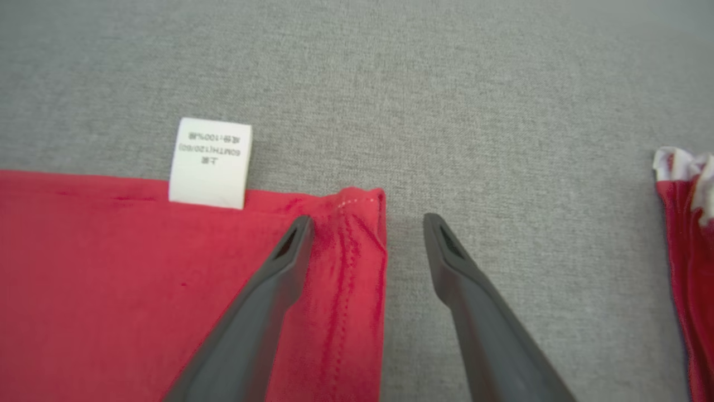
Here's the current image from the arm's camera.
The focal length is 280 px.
Would the white care label go between two walls 70 millimetres apart? Yes or no?
=> yes
Estimate the real-world distance between the grey fabric at pixel (497, 108) and the garment at pixel (130, 264). (in millimetres)
=> ~176 millimetres
Tell me which of the grey fabric and the garment at pixel (130, 264) is more distant from the lens.
=> the grey fabric
What's the distance from my viewpoint to the white care label, in millimetres?
=> Looks like 102 millimetres.
